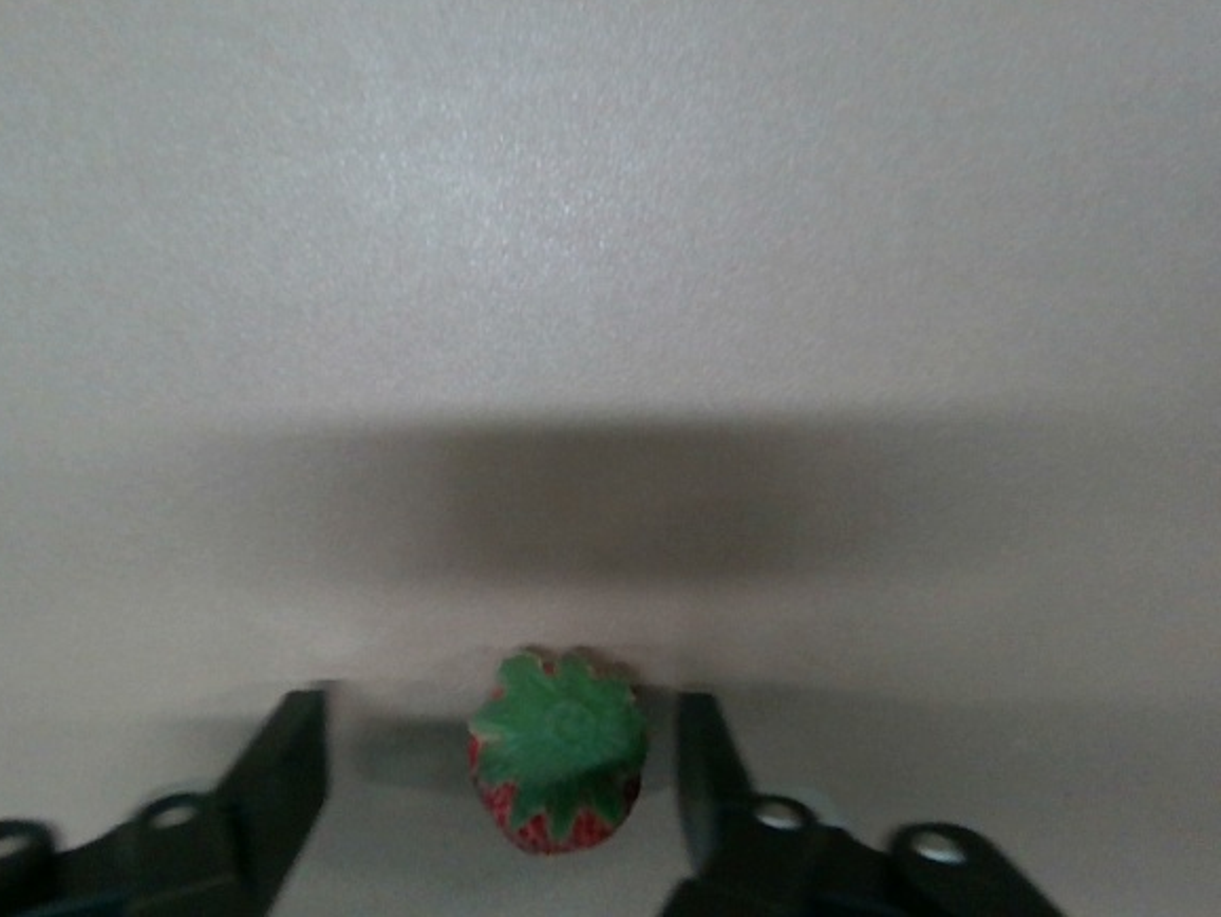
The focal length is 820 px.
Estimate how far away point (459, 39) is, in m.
0.14
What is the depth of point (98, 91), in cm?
14.3
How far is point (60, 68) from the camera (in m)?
0.14
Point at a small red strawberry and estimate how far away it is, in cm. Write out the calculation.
Location: (556, 738)
Opposite edges: (557, 662), (557, 852)
Size in the image = 852 - 662 = 190 px
Physical size ≈ 3.1 cm
Distance = focal length · physical size / size in the image = 820 · 3.1 / 190 = 13.4 cm
